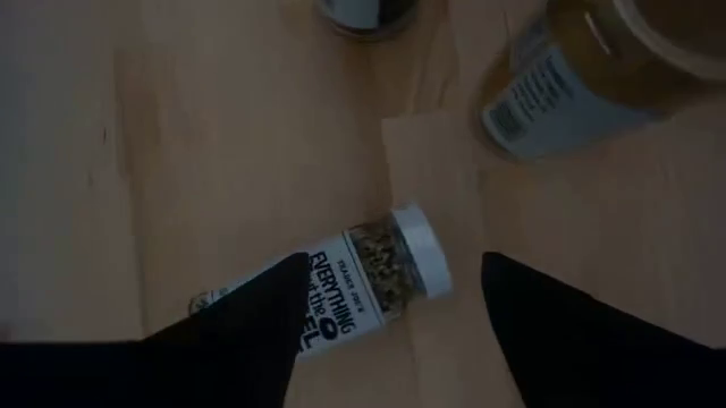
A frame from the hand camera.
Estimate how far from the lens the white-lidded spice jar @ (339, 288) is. 152 millimeters
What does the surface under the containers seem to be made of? It seems to be made of wood.
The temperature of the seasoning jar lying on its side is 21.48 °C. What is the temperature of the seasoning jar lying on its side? Its temperature is 21.48 °C.
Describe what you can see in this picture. In dim light, a labelled seasoning jar lies on its side on a wooden surface between two dark gripper fingers, with a larger labelled jar and part of another container near the top.
